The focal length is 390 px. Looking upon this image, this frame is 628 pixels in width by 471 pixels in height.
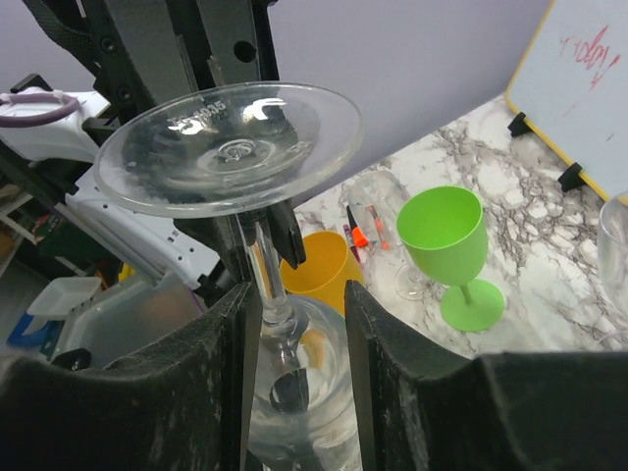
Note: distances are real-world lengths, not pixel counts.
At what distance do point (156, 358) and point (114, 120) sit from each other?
0.273 metres

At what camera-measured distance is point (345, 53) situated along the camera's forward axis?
666 millimetres

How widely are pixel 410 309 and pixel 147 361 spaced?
472mm

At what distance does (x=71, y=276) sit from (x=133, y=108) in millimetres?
2940

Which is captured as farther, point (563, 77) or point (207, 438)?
point (563, 77)

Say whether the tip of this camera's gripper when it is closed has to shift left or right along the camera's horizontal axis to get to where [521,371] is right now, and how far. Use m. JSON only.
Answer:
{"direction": "right", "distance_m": 0.023}

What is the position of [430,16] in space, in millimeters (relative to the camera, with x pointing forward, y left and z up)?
(656, -195, 383)

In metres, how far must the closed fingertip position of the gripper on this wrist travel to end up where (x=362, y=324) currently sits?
0.056

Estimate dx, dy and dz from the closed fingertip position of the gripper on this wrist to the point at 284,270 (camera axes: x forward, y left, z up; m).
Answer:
(0.279, 0.031, -0.016)

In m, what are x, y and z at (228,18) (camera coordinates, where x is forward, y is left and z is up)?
(0.138, 0.032, 0.080)

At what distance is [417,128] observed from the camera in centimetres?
78.2

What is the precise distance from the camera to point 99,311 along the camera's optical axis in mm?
902

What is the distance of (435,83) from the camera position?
0.732m

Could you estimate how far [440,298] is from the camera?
502 mm

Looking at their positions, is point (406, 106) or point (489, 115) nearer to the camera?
point (489, 115)

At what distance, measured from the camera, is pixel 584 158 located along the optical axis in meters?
0.488

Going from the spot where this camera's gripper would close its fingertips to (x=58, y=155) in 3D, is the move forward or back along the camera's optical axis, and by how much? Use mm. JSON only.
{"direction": "forward", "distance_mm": 235}

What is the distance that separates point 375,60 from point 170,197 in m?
0.683

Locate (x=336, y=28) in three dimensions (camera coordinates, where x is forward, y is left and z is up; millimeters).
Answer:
(639, -32, 350)

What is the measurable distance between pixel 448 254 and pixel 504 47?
0.570 meters

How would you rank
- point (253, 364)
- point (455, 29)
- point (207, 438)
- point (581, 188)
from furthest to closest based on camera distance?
point (455, 29) → point (581, 188) → point (253, 364) → point (207, 438)

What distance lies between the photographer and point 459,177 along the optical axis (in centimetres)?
62.9

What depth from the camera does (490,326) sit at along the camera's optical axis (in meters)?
0.445

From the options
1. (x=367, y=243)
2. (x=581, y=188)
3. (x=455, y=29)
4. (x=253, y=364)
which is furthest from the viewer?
(x=455, y=29)

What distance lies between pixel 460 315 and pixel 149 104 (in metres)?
0.429

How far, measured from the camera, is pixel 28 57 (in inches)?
22.39
